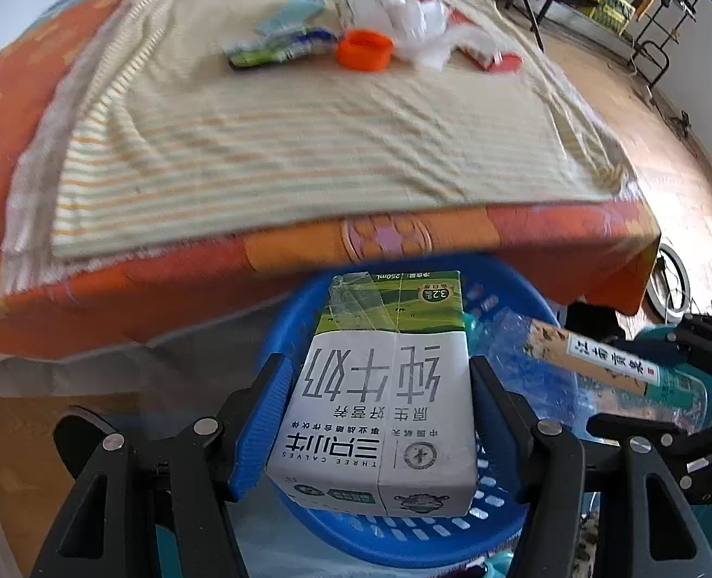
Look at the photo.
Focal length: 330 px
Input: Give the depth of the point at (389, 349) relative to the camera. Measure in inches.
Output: 4.7 in
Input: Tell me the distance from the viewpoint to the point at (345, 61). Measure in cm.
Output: 22.9 cm
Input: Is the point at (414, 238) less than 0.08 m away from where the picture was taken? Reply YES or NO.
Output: NO
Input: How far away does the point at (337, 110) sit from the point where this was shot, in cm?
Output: 21.4 cm
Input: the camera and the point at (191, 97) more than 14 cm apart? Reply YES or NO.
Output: YES
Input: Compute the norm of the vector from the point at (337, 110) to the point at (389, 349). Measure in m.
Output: 0.178 m
